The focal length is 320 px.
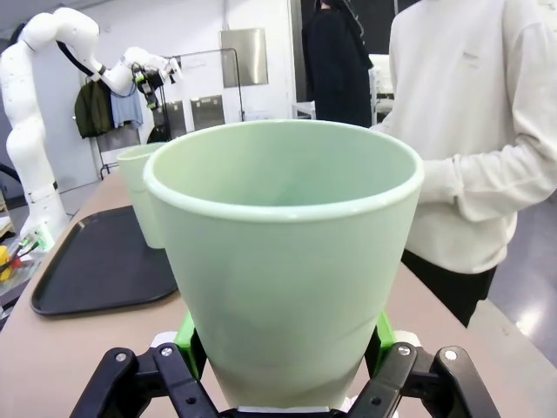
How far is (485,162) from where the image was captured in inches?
16.70

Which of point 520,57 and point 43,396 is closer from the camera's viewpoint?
point 43,396

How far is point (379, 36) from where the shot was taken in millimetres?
3949

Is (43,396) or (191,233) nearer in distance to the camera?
(191,233)

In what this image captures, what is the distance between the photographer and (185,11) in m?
3.355

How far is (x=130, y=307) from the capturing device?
364mm

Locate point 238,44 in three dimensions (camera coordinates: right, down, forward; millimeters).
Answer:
(-540, -2267, 3696)

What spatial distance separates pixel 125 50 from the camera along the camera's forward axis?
3.350 metres

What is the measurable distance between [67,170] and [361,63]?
4.004 metres

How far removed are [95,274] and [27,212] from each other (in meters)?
4.131

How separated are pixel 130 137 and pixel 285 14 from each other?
2699 mm

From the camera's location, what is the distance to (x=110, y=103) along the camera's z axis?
11.188ft

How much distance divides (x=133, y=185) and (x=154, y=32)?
4.006 meters

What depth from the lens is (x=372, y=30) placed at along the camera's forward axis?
12.772 feet

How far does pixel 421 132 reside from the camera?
53.1 centimetres

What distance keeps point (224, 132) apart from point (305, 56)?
2522 millimetres

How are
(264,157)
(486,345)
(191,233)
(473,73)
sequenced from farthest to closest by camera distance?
(486,345), (473,73), (264,157), (191,233)

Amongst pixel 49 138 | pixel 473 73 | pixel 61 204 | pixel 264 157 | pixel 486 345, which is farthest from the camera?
pixel 49 138

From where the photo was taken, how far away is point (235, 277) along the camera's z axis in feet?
0.216

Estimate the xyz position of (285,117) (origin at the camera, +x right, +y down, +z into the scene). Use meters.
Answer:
(0.084, -1.410, 4.290)

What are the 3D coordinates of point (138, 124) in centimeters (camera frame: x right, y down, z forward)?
(-184.7, -120.7, 372.1)

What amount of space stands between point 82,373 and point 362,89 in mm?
2243

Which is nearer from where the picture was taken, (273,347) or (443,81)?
(273,347)
